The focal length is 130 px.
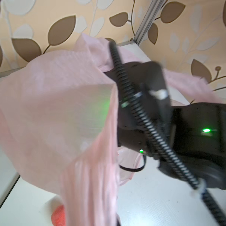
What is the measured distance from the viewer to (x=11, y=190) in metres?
0.233

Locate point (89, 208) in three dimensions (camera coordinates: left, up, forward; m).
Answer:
(0.013, -0.047, 0.065)

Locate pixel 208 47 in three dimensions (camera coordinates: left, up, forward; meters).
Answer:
(-0.361, 0.233, 0.532)

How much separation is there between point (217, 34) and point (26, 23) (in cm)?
63.1

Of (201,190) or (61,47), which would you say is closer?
(201,190)

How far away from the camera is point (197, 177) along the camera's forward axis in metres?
0.132

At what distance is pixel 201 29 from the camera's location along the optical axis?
524 mm

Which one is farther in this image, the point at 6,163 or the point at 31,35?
the point at 31,35

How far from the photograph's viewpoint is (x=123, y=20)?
1.771 ft

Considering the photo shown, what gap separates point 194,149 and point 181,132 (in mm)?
26

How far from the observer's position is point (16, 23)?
0.967 ft

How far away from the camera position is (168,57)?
25.46 inches

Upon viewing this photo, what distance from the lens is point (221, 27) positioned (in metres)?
0.485

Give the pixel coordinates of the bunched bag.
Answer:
(54, 109)

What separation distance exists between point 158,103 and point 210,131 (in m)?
0.062

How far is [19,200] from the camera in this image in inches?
9.14

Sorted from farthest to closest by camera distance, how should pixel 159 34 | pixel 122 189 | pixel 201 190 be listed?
pixel 159 34 > pixel 122 189 > pixel 201 190
